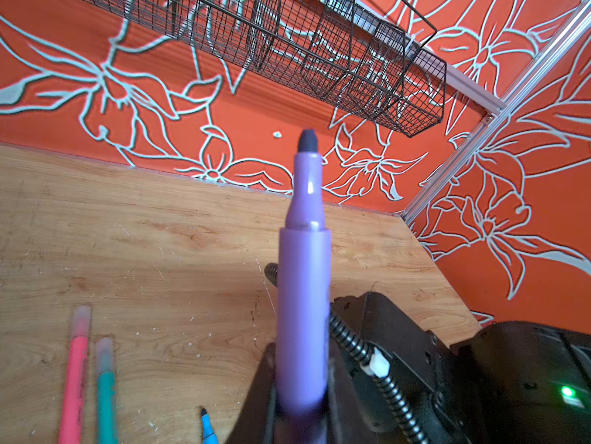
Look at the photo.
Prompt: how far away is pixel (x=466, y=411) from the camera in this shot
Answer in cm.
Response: 15.0 centimetres

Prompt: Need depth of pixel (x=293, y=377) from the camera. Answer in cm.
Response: 6.6 centimetres

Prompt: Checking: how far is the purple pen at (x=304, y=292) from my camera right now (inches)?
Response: 2.5 inches

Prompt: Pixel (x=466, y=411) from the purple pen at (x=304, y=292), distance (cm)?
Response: 15.8 centimetres

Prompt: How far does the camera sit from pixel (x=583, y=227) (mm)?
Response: 548 millimetres

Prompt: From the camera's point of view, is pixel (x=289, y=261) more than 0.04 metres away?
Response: yes

